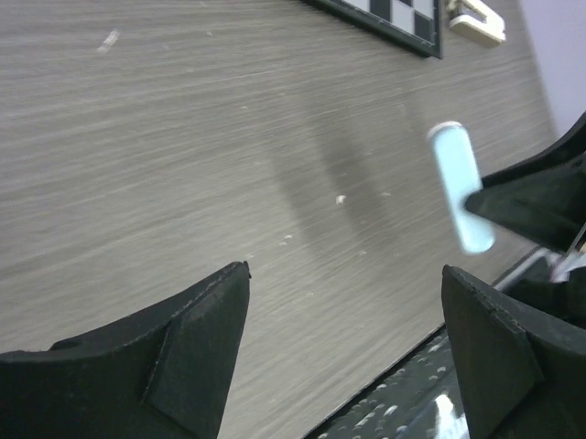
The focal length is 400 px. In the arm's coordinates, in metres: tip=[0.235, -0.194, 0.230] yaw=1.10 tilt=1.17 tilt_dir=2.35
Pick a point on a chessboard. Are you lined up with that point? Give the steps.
Chessboard: pixel (403, 20)
Spot straight below the gripper: (188, 284)
Offset right in the picture ≈ 0.215 m
Offset up in the picture ≈ 0.318 m
Picture right, in the arm's axes = (cos(yaw), sin(yaw)) = (cos(1.10), sin(1.10)) = (0.454, 0.891)
Picture up, in the arm's axes = (-sin(yaw), cos(yaw)) = (-0.891, 0.454)
Move = offset right * picture right + offset up * picture up = 0.215 * (0.454, 0.891) + 0.318 * (-0.891, 0.454) = (-0.186, 0.336) m
New position = tip + move = (0.235, -0.194) + (-0.186, 0.336) = (0.049, 0.142) m
Length of the move = sqrt((-0.186)^2 + 0.336^2) = 0.384 m
Lined up (within 0.02 m)? 0.384 >= 0.02, so no
